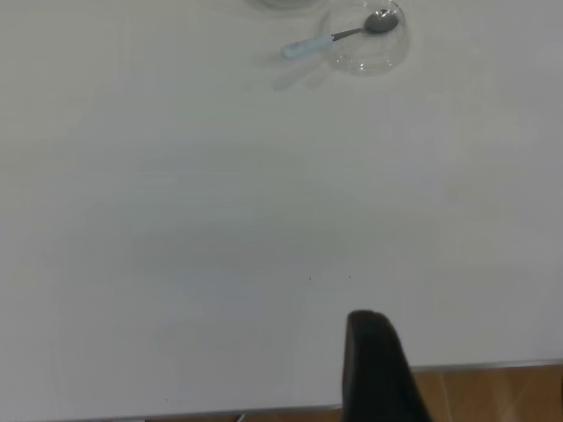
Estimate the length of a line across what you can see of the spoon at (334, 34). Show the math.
Physical size ≈ 11.7 cm
Edge pixels: (281, 50), (397, 17)
Size in pixels = √((397 - 281)² + (50 - 17)²) = 121 px
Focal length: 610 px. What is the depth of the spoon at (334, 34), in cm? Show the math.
Distance from the camera = focal length · physical size / size in pixels = 610 · 11.7 / 121 = 59.0 cm
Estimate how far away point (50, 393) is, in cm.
44.7
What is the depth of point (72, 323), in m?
0.468
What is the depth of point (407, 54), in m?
0.581
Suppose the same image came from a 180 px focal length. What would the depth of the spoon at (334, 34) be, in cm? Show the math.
Distance from the camera = focal length · physical size / size in pixels = 180 · 11.7 / 121 = 17.4 cm
